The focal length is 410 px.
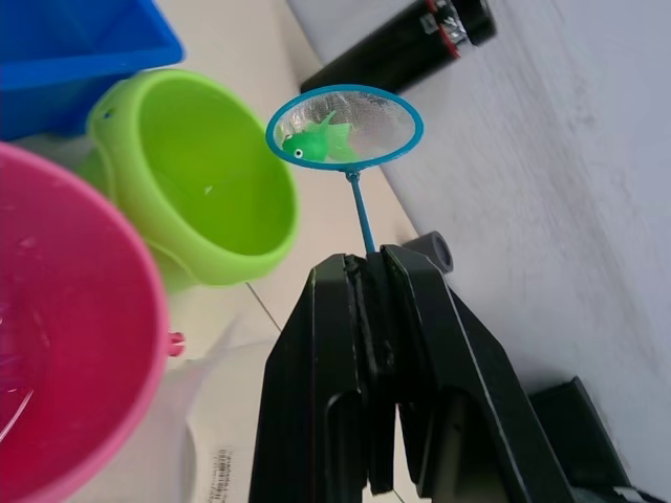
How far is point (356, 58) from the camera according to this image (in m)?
0.46

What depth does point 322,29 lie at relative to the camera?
0.59 metres

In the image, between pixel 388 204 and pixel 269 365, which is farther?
pixel 388 204

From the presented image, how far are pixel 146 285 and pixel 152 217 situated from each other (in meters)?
0.04

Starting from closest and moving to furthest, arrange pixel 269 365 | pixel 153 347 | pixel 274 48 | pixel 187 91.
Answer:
pixel 269 365 → pixel 153 347 → pixel 187 91 → pixel 274 48

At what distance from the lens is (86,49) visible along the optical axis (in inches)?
9.68

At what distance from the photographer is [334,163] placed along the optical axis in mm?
189

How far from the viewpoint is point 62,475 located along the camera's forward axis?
117mm

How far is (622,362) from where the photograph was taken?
0.72m

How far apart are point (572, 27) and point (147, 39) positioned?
0.51 metres

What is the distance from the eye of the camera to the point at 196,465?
0.725 feet

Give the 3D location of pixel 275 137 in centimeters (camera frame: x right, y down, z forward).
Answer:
(-2.8, -5.3, 19.6)

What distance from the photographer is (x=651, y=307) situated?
652mm

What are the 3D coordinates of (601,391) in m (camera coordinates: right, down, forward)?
(0.500, 0.268, 0.759)

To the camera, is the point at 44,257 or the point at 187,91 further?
the point at 187,91

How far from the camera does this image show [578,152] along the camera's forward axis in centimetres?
57.9

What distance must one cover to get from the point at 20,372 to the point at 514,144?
0.61 m

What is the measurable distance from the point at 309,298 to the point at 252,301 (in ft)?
0.78

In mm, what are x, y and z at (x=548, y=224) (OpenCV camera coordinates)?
(338, -37, 643)

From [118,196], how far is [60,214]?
0.03 m

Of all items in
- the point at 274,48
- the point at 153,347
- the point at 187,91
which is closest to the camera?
the point at 153,347

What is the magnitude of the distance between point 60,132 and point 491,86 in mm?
515
